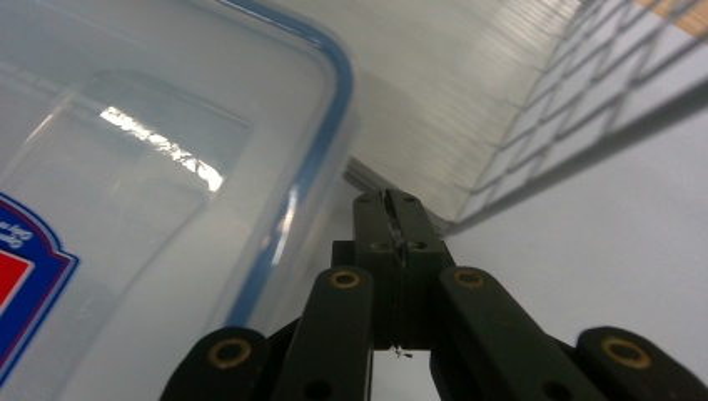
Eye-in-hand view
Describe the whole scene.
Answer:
A black two-fingered gripper reaches in from the bottom of the photo with its fingers together. On the left is a clear plastic container with a blue rim and a blue and red label, and at the upper right is a rack or basket with grid-like sides. Both are on a plain, pale surface.
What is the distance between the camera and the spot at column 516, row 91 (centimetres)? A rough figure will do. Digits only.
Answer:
18
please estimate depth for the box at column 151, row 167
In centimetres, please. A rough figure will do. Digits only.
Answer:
15
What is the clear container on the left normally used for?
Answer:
Storing food or other items
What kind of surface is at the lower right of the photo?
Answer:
It is a plain, smooth surface that looks white or pale grey.
